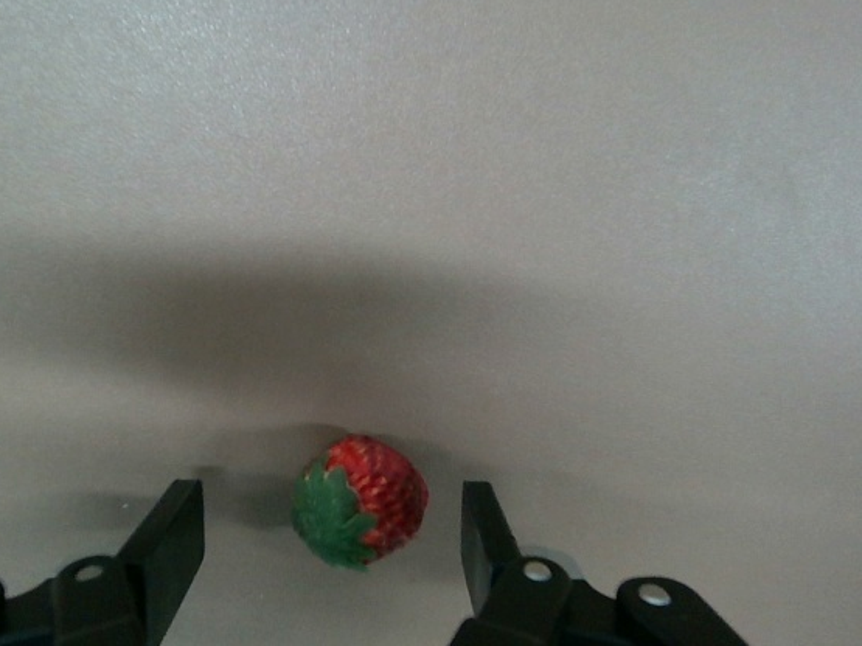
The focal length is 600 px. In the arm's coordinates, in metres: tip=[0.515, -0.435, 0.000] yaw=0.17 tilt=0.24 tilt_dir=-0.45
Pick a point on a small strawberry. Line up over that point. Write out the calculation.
Small strawberry: at (359, 499)
Going straight down, the gripper lands at: (332, 507)
Gap right in the image ≈ 0.005 m
Gap up in the image ≈ 0.015 m
Image right, in the arm's axes = (cos(yaw), sin(yaw)) = (cos(0.17), sin(0.17)) = (0.986, 0.169)
Image up, in the arm's axes = (-sin(yaw), cos(yaw)) = (-0.169, 0.986)
Move = gap right × image right + gap up × image up = 0.005 × (0.986, 0.169) + 0.015 × (-0.169, 0.986) = (0.002, 0.016) m
New position = tip + move = (0.515, -0.435) + (0.002, 0.016) = (0.517, -0.419) m
Length of the move = √(0.002² + 0.016²) = 0.016 m
Lined up before the move (within 0.02 m)? 0.016 < 0.02, so yes
